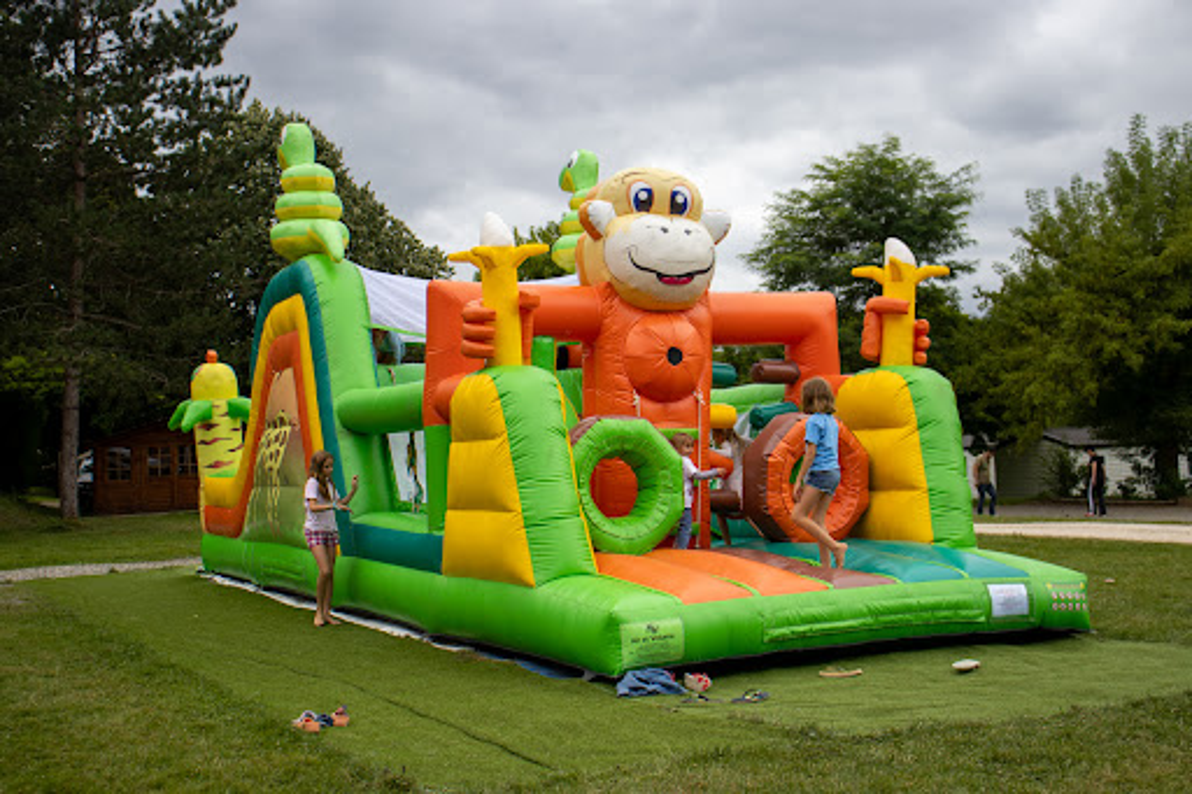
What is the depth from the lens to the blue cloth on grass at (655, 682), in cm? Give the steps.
Edges: (615, 690), (683, 686)
True size across the line of sight ≈ 31.8 cm
Size in pixels = √((683 - 615)² + (690 - 686)²) = 68 px
Focal length ≈ 1150 px
Distance = focal length · true size / size in pixels = 1150 · 31.8 / 68 = 537.8 cm
